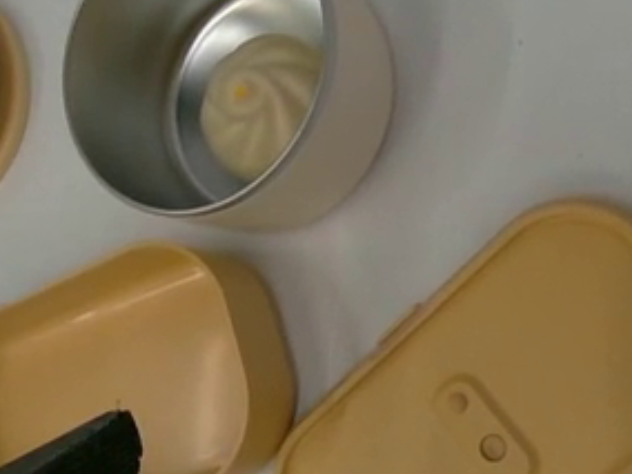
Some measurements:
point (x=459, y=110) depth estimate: 34.1 centimetres
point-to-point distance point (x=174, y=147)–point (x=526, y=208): 15.4 centimetres
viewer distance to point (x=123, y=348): 39.7 centimetres
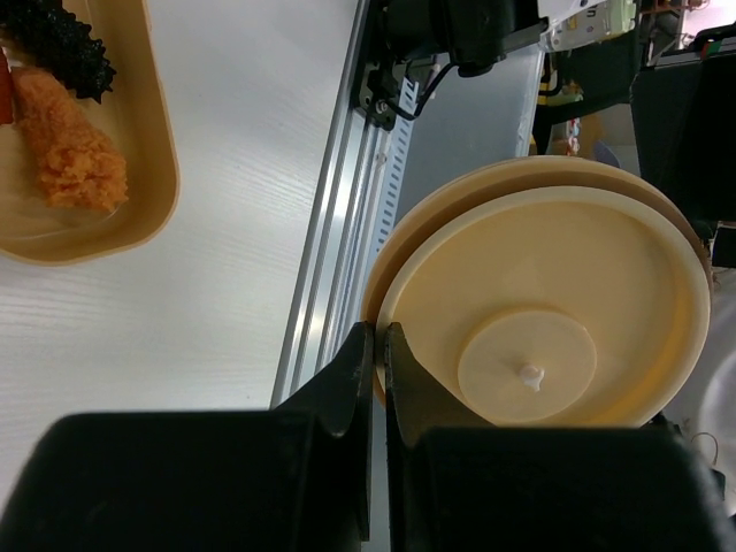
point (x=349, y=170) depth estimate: 44.5 centimetres
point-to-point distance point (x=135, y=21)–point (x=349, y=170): 24.0 centimetres
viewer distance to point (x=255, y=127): 34.2 centimetres
